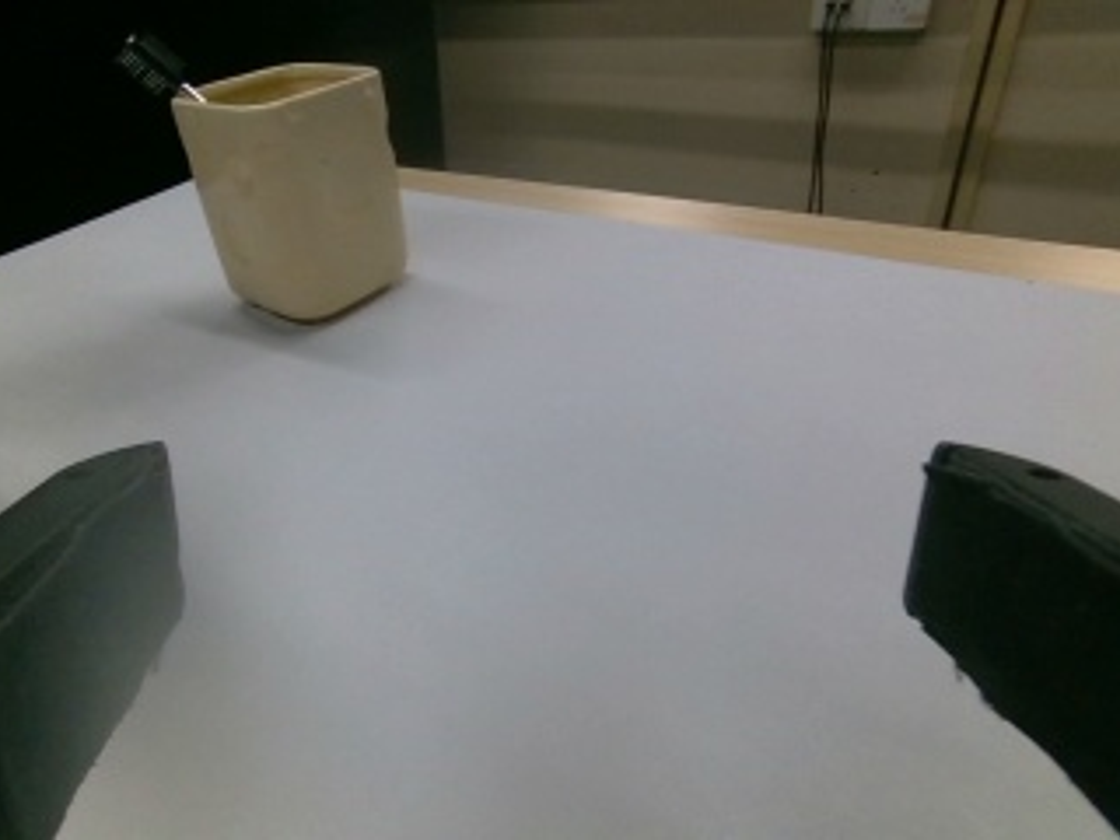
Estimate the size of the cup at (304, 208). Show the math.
True size ≈ 13.7 cm
Endpoints: (270, 68), (331, 316)
Size in pixels = √((331 - 270)² + (316 - 68)²) = 255 px
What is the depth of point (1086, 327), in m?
0.31
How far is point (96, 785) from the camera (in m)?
0.19
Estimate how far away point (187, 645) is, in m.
0.23
